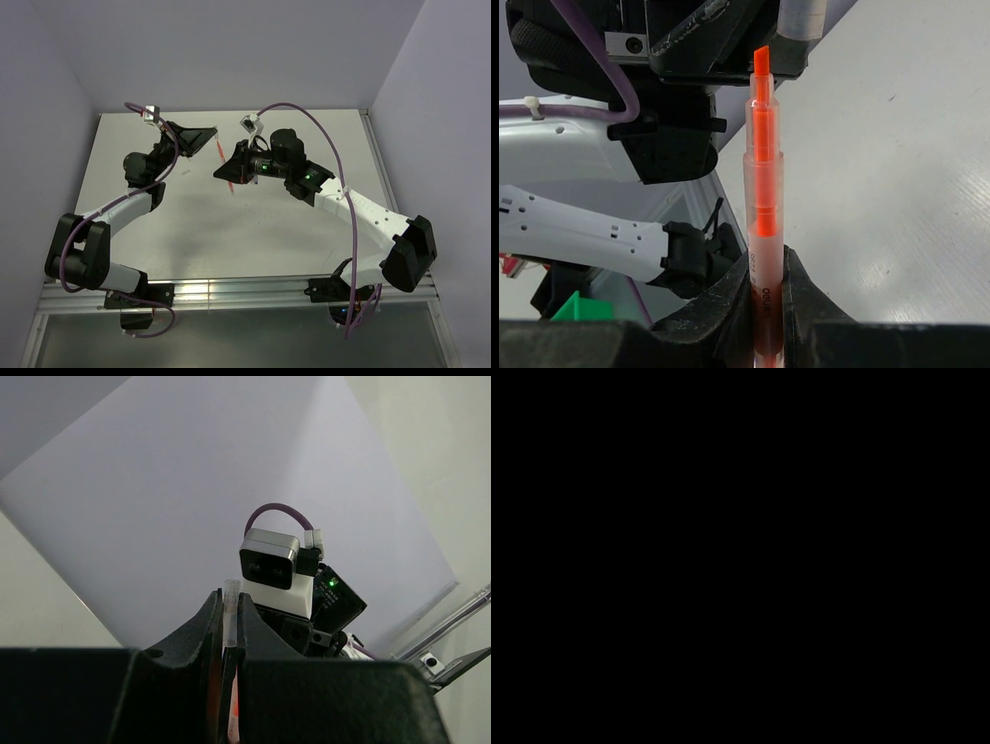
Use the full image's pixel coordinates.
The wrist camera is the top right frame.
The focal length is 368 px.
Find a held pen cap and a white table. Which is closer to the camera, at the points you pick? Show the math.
Held pen cap: pixel (800, 12), depth ≈ 7.8 cm
White table: pixel (944, 194), depth ≈ 41.3 cm
Depths: 7.8 < 41.3
Closer: held pen cap
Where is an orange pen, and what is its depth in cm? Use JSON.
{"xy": [763, 157], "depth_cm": 8.8}
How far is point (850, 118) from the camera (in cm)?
54.3
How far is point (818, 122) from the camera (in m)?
0.583
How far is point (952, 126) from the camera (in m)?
0.435
